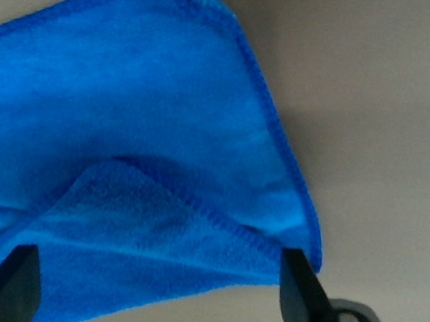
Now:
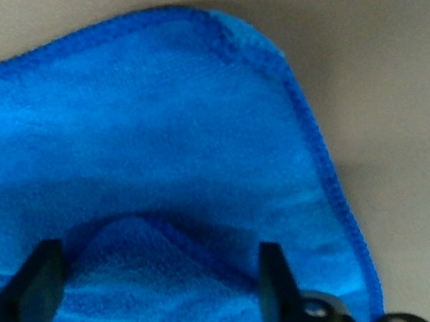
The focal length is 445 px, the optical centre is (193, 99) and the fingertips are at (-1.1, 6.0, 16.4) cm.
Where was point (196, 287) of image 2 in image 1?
[166, 211]
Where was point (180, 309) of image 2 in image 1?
[153, 232]
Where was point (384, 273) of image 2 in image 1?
[320, 209]
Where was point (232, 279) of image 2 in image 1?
[196, 204]
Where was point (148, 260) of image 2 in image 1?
[127, 188]
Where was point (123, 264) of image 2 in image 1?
[106, 193]
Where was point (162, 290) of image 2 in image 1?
[139, 215]
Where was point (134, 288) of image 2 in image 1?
[114, 216]
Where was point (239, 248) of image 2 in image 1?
[202, 185]
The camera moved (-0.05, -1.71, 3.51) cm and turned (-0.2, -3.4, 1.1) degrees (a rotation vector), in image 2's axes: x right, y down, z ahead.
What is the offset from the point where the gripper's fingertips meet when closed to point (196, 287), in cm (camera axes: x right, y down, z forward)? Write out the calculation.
Same point in image 1: (166, 211)
Lens distortion: small
With the camera's turn undone = (166, 211) rotated by (0.2, 3.4, -1.1) degrees = (195, 209)
Shift in y = 209 - 287 = -78 px
Pixels from centre = 209 - 99 = 110 px
Depth = (focal length * move down - pixels from centre * move ahead) / shift = (445 * (-1.71) - 110 * 3.51) / (-78) = (-760.95 - 386.1) / (-78) = -1147.05 / (-78) = 14.7 cm
Right of the camera = (x - centre x) * depth / focal length = (196 - 193) * 14.7 / 445 = 0.1 cm
Down from the camera = (y - centre y) * depth / focal length = (287 - 99) * 14.7 / 445 = 6.2 cm
From the fingertips = (right, down, depth) - fingertips = (0.1, 6.2, 14.7) - (-1.1, 6.0, 16.4) = (1.2, 0.2, -1.7) cm
Between the fingers? yes
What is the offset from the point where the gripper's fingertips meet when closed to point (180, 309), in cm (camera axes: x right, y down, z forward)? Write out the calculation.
Same point in image 1: (153, 232)
Lens distortion: small
With the camera's turn undone = (153, 232) rotated by (0.2, 3.4, -1.1) degrees = (182, 230)
Shift in y = 230 - 309 = -79 px
Pixels from centre = 230 - 99 = 131 px
Depth = (focal length * move down - pixels from centre * move ahead) / shift = (445 * (-1.71) - 131 * 3.51) / (-79) = (-760.95 - 459.81) / (-79) = -1220.76 / (-79) = 15.5 cm
Right of the camera = (x - centre x) * depth / focal length = (180 - 193) * 15.5 / 445 = -0.5 cm
Down from the camera = (y - centre y) * depth / focal length = (309 - 99) * 15.5 / 445 = 7.3 cm
From the fingertips = (right, down, depth) - fingertips = (-0.5, 7.3, 15.5) - (-1.1, 6.0, 16.4) = (0.6, 1.3, -0.9) cm
Between the fingers? maybe
